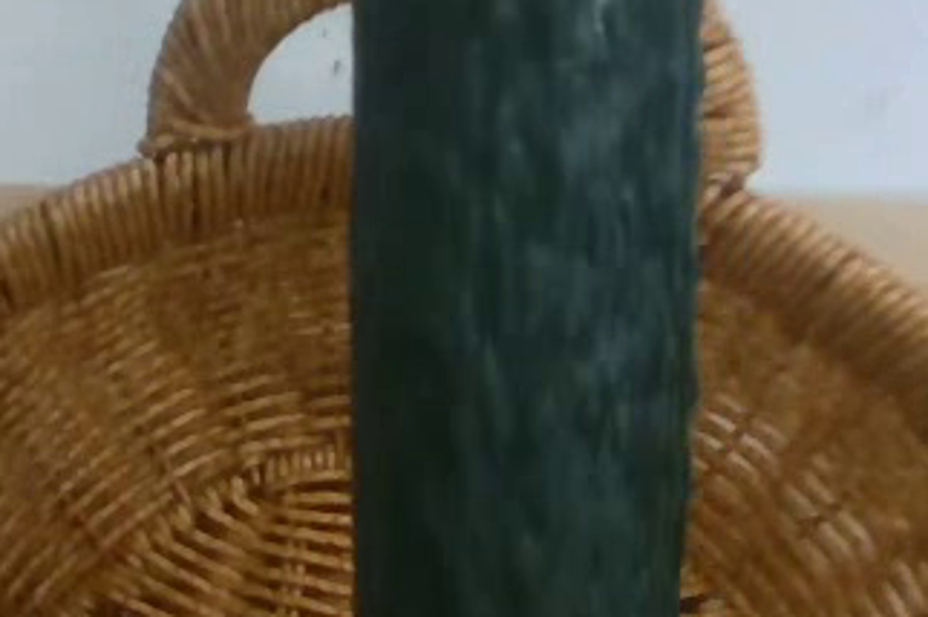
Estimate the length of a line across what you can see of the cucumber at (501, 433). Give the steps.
Physical span ≈ 2.9 cm
Opposite edges: (356, 437), (694, 430)
Span in the image = √((694 − 356)² + (437 − 430)²) = 338 px
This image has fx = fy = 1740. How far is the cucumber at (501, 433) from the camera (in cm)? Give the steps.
Distance = focal length × physical span ÷ span in the image = 1740 × 2.9 ÷ 338 = 14.9 cm
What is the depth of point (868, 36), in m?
0.405
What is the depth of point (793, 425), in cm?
32.6
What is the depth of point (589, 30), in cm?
14.0
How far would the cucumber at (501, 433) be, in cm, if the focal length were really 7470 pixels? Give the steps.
Distance = focal length × physical span ÷ span in the image = 7470 × 2.9 ÷ 338 = 64.1 cm
